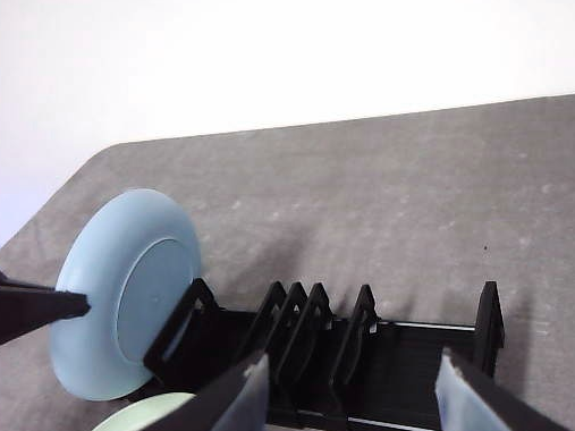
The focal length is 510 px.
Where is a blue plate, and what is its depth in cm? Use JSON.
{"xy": [133, 260], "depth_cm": 43.2}
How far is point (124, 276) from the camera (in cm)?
42.5
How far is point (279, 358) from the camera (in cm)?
44.3
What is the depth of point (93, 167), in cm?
97.7
